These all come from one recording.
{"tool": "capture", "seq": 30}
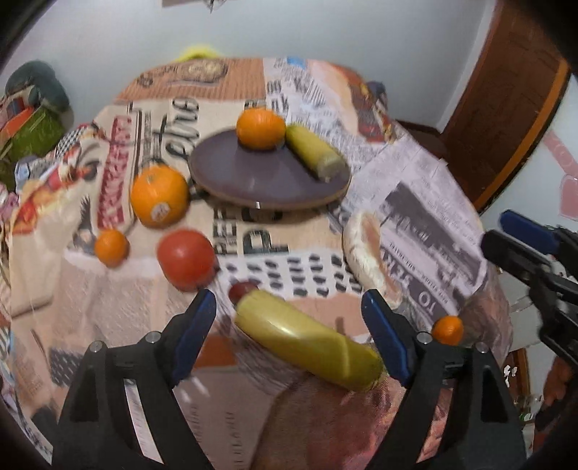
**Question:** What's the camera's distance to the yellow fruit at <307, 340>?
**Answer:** 5.2 inches

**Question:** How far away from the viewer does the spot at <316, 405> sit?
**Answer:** 4.9 inches

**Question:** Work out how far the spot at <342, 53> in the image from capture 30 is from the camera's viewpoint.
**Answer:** 40.0 inches

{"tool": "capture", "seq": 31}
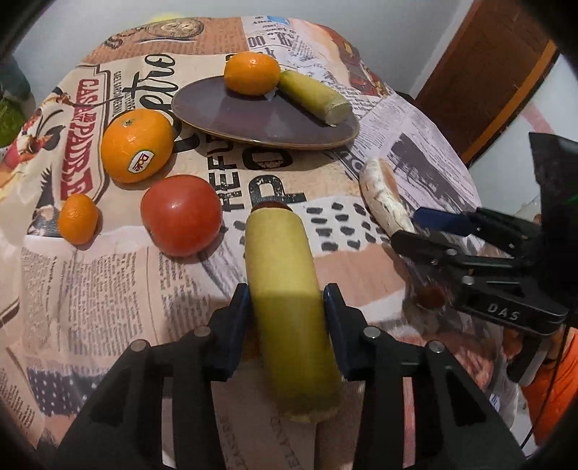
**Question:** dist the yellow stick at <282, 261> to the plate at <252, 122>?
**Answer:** 5.9 inches

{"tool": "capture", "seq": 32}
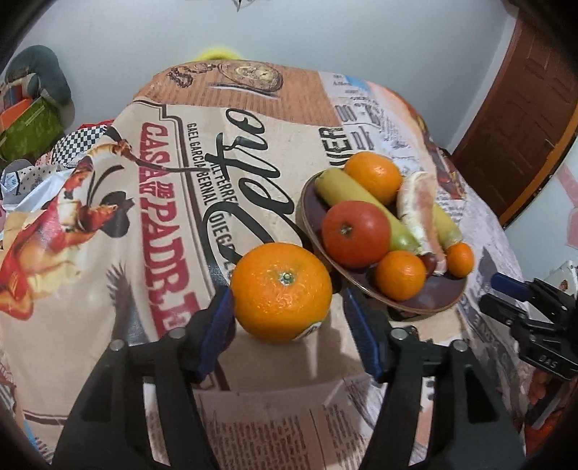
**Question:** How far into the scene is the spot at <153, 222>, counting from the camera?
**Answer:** 6.5 inches

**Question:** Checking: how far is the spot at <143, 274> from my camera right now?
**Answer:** 5.2 inches

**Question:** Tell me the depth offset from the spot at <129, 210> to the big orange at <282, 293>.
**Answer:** -1.5 inches

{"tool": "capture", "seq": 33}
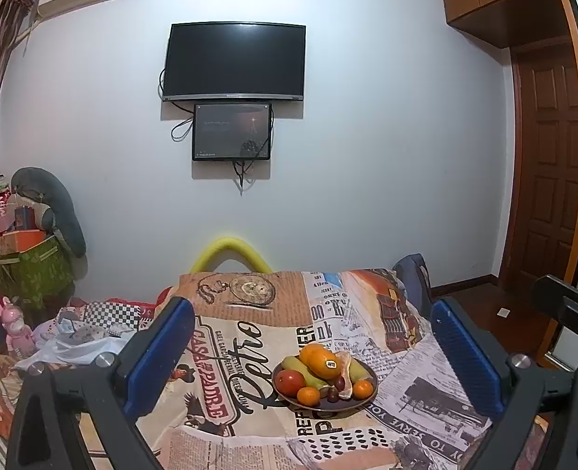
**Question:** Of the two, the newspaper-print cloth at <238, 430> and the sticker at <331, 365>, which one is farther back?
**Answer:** The sticker

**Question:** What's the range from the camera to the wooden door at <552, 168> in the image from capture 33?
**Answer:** 52.8 inches

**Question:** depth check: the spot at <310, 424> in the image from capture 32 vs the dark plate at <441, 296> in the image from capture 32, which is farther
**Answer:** The dark plate at <441, 296> in the image from capture 32

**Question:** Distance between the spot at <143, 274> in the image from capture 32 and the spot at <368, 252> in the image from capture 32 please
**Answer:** 6.2 inches

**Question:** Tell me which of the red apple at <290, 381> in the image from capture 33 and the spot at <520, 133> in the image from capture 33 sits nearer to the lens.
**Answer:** The red apple at <290, 381> in the image from capture 33

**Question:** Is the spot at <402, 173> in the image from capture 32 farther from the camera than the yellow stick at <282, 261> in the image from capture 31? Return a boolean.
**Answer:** True

